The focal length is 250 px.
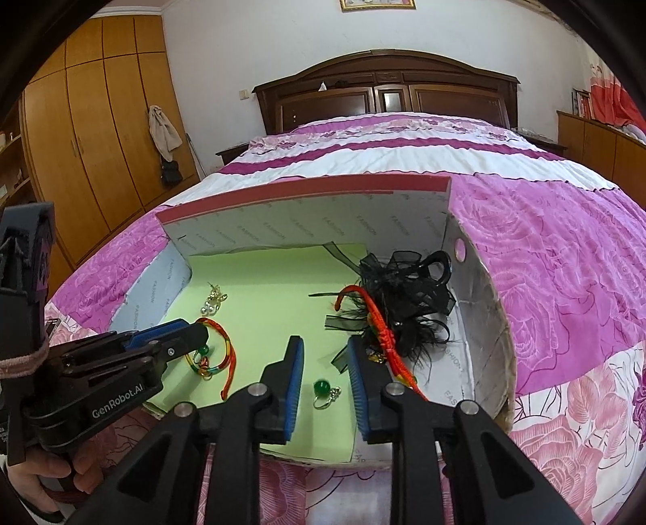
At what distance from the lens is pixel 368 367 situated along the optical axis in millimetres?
93

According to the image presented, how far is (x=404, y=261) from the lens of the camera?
0.511ft

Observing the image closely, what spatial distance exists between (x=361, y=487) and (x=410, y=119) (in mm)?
1394

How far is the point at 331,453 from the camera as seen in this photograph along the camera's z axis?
0.11 metres

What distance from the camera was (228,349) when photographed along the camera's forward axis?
17.0 centimetres

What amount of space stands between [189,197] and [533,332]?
2.534 ft

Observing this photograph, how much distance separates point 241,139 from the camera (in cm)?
185.2

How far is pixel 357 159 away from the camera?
0.54 metres

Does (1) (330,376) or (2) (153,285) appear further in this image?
(2) (153,285)

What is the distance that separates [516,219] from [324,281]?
9.39 inches

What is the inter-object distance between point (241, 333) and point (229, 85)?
2.28 meters

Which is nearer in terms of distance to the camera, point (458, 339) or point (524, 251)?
point (458, 339)

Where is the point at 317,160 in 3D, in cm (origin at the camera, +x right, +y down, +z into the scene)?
(-1.5, -30.9, 58.1)

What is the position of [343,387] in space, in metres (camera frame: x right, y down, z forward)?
(0.012, 0.063, 0.138)

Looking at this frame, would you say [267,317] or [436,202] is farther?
[267,317]

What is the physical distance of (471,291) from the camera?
0.14 meters

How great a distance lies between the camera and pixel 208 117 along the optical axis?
1.73 metres

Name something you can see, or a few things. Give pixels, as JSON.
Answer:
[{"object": "pinkish band", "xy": [22, 360]}]
